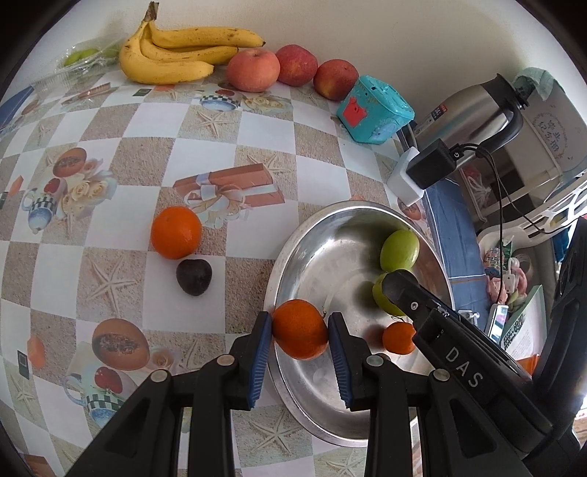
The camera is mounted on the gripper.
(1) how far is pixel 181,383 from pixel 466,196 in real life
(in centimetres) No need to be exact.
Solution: approximately 61 centimetres
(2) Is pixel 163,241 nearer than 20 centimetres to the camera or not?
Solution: yes
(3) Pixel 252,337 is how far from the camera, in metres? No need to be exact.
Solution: approximately 0.09 metres
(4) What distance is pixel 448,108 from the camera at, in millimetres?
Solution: approximately 270 millimetres
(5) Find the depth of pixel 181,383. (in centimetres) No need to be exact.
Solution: approximately 6 centimetres
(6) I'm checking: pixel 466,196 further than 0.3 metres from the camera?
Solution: yes
